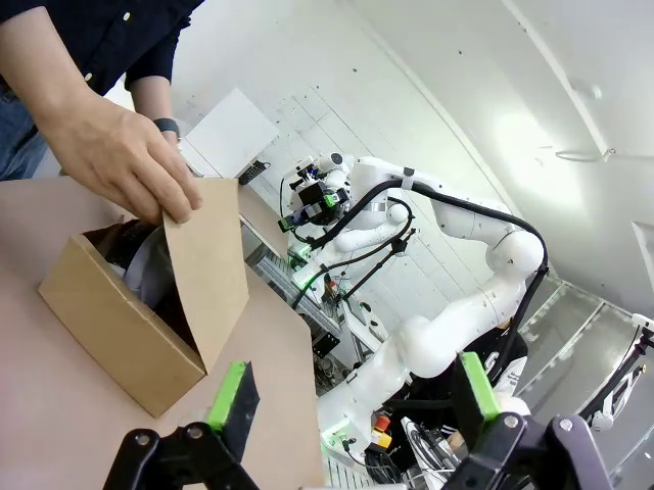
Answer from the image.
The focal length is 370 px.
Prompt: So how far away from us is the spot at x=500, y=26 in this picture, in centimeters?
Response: Estimated at 167.4 cm.

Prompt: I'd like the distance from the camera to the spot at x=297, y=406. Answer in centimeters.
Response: It's 58.8 cm away.

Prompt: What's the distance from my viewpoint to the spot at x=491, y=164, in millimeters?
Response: It's about 3182 mm away.

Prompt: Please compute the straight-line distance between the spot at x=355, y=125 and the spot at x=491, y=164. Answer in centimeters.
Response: I'd say 132.3 cm.

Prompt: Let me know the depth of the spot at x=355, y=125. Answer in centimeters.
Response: Looks like 313.6 cm.

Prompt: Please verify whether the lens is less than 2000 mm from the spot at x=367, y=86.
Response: No

